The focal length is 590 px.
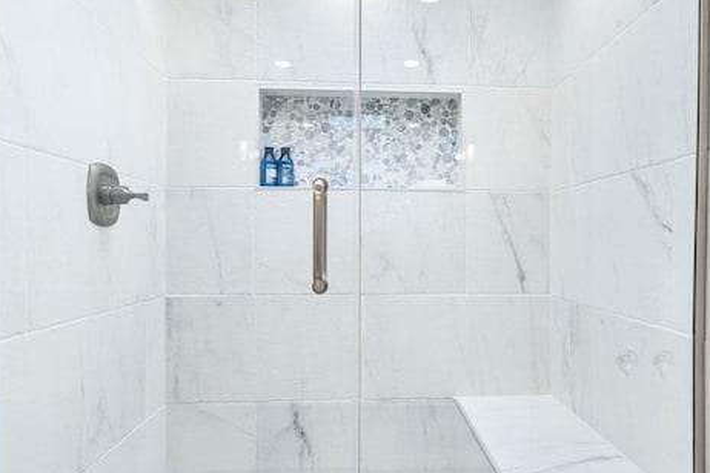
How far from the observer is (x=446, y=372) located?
157cm

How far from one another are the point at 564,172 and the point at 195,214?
100cm

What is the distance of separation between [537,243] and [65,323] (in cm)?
119

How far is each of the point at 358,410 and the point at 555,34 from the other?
1.15 metres

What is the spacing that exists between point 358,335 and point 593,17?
3.55 ft

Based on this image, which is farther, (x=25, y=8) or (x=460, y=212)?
(x=460, y=212)

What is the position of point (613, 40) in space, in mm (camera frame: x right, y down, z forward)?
(702, -531, 1522)

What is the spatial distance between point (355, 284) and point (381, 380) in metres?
0.26

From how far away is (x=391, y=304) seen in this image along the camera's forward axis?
5.09 ft

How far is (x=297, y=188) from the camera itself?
62.4 inches

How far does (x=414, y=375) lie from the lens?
157 centimetres

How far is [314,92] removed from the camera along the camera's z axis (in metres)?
1.57

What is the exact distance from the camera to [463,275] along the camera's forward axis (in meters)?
1.56

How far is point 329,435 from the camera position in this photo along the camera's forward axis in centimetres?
160

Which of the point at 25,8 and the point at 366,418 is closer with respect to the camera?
the point at 25,8

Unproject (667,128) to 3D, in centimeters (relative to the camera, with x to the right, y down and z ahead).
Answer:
(76, -26, 136)

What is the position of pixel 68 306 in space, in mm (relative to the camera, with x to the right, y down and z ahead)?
(-667, 162, 1446)

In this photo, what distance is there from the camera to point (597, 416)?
158 centimetres

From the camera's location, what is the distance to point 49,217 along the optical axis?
1.40 metres

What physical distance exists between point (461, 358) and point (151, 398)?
2.69ft
